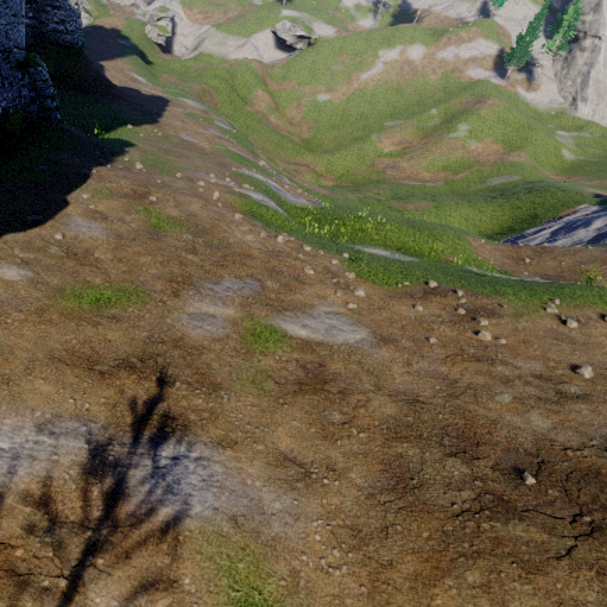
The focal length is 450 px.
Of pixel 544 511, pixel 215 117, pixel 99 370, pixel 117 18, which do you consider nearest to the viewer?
pixel 544 511

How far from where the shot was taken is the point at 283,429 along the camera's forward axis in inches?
272

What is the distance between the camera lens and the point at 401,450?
695 cm

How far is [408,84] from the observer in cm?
7088

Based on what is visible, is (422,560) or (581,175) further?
(581,175)

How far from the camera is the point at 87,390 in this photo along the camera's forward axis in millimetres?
6260

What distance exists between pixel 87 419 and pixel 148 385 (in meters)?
1.13

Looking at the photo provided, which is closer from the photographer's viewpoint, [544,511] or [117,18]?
[544,511]

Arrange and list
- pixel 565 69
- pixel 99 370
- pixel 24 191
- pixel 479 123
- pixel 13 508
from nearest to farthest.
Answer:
pixel 13 508 < pixel 99 370 < pixel 24 191 < pixel 479 123 < pixel 565 69

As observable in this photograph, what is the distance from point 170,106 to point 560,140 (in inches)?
2030

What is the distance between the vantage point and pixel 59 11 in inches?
1155

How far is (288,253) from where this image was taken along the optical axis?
12801 millimetres

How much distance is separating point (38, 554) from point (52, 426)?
5.35ft

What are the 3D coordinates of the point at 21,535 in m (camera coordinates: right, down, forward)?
(-3.02, 2.47, 4.44)

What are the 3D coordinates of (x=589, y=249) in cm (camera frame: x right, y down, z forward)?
(1264, -242, 2146)

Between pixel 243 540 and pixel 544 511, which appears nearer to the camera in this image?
pixel 243 540

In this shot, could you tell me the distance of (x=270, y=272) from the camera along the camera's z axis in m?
11.4

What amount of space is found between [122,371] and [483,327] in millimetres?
8122

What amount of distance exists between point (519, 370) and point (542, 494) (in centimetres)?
350

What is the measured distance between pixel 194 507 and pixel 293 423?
216 centimetres

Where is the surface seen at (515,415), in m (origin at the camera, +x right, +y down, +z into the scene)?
(3.50, 1.88, 7.86)

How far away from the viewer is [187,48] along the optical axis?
72623 mm

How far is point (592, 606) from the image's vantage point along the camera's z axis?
15.9 feet
